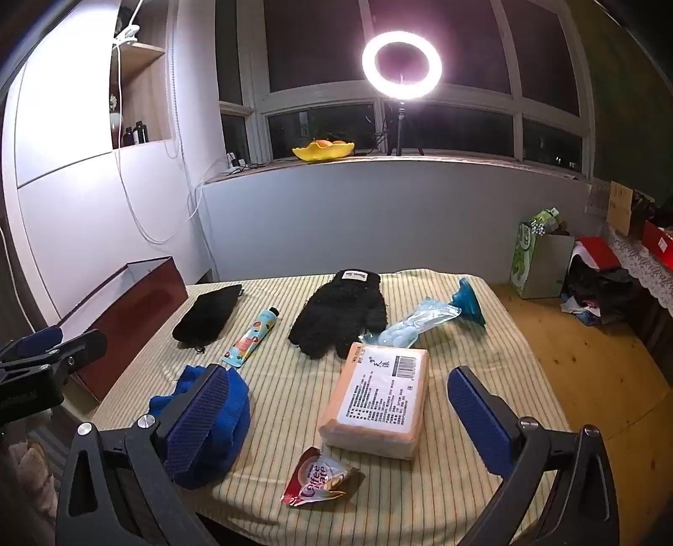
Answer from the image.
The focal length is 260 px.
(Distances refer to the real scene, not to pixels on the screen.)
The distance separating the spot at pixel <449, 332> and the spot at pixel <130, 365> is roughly 51.2 cm.
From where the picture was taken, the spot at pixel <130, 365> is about 32.6 cm away.
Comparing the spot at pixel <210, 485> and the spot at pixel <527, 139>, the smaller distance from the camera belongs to the spot at pixel <210, 485>.
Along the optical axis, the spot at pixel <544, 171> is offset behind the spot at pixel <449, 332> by 29.8 cm.
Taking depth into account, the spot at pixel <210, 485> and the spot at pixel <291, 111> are 161.5 cm apart.
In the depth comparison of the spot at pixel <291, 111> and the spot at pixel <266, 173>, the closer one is the spot at pixel <266, 173>.
